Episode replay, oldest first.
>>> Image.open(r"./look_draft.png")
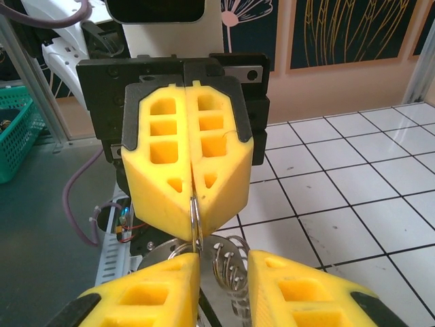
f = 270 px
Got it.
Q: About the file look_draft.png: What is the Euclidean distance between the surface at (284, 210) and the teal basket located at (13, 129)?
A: 60.0 cm
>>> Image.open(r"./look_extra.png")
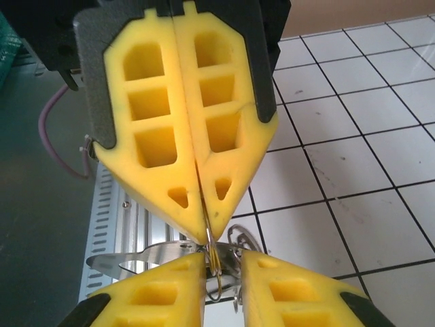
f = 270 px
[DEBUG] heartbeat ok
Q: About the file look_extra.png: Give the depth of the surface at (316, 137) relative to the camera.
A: 43.7 cm
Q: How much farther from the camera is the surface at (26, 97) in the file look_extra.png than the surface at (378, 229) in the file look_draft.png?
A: 12.3 cm
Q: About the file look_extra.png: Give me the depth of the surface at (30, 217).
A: 39.4 cm
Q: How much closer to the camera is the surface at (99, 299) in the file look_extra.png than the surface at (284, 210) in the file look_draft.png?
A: 41.7 cm
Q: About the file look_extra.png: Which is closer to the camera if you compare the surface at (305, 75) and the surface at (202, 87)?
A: the surface at (202, 87)
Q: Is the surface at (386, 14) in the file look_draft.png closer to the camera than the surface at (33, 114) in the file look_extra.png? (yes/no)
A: no
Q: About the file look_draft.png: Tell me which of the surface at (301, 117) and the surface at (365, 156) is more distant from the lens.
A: the surface at (301, 117)
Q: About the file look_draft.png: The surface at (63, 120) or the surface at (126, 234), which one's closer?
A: the surface at (126, 234)
